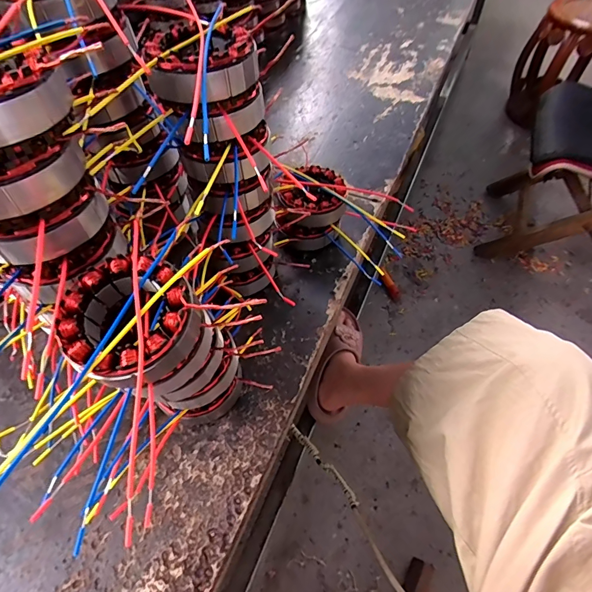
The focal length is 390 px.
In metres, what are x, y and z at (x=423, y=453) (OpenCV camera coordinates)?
(0.177, 0.219, 0.539)

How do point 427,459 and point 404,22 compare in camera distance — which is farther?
point 404,22

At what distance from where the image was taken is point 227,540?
33.3 cm

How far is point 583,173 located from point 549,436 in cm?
74.5

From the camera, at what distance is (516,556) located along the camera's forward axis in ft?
1.26

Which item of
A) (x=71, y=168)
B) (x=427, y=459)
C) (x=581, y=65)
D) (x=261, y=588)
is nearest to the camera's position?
(x=71, y=168)

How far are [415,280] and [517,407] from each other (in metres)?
0.74

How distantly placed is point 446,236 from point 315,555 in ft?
3.16

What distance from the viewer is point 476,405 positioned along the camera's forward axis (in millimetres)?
478

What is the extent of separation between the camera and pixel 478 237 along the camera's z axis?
1222mm

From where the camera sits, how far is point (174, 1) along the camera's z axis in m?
0.68

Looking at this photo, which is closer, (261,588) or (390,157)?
(390,157)

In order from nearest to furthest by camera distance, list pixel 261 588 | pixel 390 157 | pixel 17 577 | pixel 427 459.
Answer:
1. pixel 17 577
2. pixel 427 459
3. pixel 390 157
4. pixel 261 588

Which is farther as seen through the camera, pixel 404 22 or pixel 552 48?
pixel 552 48

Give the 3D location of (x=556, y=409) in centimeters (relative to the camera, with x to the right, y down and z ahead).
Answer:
(28.4, 12.4, 42.1)

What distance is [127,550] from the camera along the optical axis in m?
0.33

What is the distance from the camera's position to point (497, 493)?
1.432 feet

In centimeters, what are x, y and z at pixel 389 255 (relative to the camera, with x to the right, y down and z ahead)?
(28.8, -12.6, 119.4)

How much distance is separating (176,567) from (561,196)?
1.36m

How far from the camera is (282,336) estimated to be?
0.45m

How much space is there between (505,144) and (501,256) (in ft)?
2.13

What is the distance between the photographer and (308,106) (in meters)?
0.75

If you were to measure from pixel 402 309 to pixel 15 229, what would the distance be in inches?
38.65
